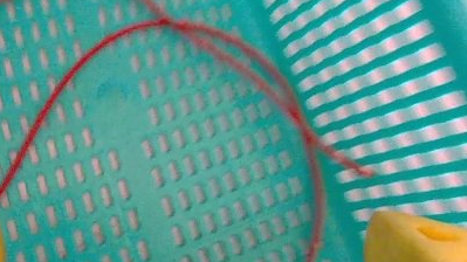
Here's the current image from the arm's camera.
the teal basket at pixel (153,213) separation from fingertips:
14 centimeters
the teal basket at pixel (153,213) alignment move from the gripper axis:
left 1 centimeter, down 9 centimeters
